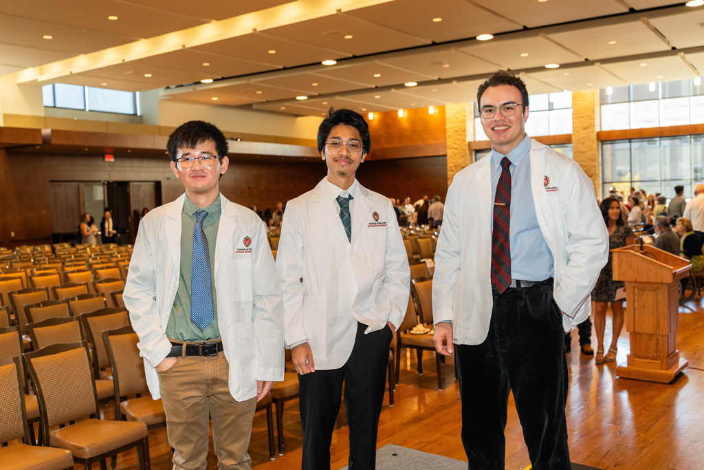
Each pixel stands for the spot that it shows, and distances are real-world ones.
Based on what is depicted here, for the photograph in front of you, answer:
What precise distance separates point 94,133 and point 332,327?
51.7ft

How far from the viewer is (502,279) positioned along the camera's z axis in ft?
7.30

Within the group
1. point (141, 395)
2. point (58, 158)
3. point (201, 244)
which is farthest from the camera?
point (58, 158)

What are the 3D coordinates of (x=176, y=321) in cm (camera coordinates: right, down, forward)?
(-68, 33, 221)

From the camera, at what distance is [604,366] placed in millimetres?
5547

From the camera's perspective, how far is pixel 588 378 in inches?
203

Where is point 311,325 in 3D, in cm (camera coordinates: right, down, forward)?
(-17, 38, 238)

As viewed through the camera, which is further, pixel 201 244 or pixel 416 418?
pixel 416 418

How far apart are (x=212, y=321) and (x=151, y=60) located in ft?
36.5

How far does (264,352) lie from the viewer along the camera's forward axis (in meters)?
2.23

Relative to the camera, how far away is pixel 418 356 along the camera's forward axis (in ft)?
18.6

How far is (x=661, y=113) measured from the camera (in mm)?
19656

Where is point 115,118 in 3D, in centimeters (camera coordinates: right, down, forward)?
(-803, -398, 1928)

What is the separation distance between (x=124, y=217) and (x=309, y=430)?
18.5 metres

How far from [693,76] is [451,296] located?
1599cm

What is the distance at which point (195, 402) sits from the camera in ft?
7.20

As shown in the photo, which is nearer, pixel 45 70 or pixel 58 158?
pixel 45 70

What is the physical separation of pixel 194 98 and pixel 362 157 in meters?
16.0

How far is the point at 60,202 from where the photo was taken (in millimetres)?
17656

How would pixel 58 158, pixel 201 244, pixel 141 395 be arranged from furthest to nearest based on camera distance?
1. pixel 58 158
2. pixel 141 395
3. pixel 201 244

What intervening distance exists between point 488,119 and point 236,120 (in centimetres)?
1899

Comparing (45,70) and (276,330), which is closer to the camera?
(276,330)

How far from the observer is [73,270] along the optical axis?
302 inches
